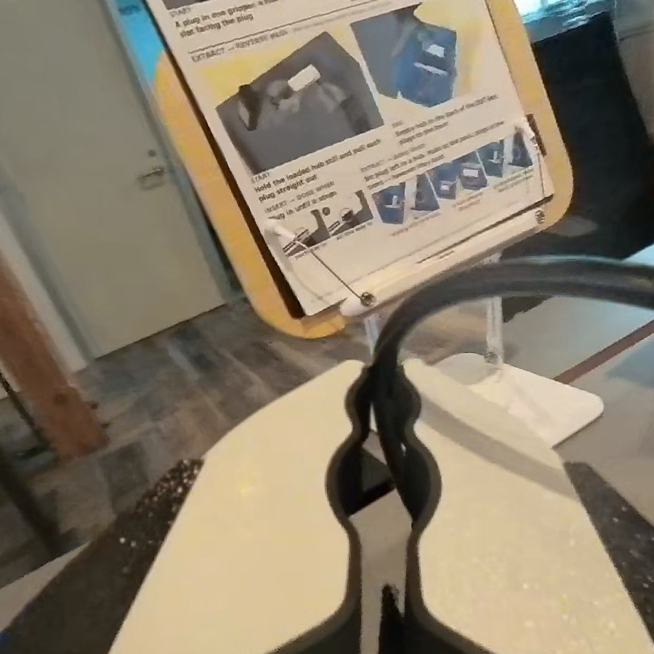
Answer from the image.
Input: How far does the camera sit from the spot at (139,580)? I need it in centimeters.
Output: Around 7.3cm.
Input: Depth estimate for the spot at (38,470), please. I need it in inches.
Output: Around 98.2in.
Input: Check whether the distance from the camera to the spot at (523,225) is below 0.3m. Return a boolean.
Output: False
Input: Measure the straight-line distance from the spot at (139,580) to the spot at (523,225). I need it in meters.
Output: Around 0.501m.
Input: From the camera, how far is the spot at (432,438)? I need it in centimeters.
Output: Around 9.8cm.
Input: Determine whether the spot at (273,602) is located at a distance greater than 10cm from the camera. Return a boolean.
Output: False
